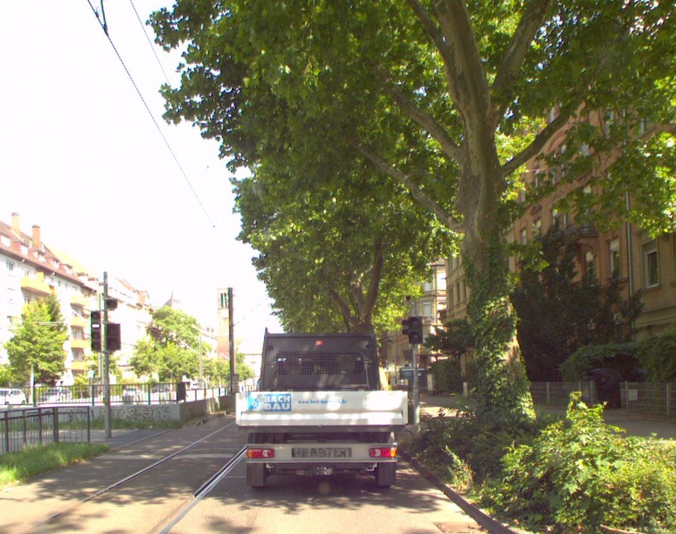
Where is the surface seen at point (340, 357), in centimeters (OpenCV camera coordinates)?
(3, 147, 925)

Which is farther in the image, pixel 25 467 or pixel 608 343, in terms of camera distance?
pixel 608 343

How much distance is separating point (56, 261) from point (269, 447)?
2921 inches

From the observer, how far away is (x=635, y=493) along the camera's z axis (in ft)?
15.5

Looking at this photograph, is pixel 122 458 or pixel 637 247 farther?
pixel 637 247

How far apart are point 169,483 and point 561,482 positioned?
5513 millimetres

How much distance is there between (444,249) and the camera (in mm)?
24128

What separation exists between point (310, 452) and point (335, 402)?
0.83 metres

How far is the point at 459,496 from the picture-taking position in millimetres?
6781

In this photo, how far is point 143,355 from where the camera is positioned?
241ft

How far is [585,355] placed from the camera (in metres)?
21.0

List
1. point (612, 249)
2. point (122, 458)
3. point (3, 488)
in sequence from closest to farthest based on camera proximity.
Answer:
point (3, 488) → point (122, 458) → point (612, 249)

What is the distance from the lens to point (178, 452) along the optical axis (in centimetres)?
1185

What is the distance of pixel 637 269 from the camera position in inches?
1108

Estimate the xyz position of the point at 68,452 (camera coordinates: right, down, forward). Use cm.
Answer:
(-536, 360, 1069)

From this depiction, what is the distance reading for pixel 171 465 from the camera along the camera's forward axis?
9.84 m

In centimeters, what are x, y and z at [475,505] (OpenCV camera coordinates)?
(154, 263, 618)

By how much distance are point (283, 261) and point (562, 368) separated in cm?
1166

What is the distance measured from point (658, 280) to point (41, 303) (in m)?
52.5

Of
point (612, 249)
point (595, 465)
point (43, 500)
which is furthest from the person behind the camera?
point (612, 249)

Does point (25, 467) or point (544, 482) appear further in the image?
point (25, 467)

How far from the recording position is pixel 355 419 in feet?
22.0

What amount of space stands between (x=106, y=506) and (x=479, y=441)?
5225 millimetres
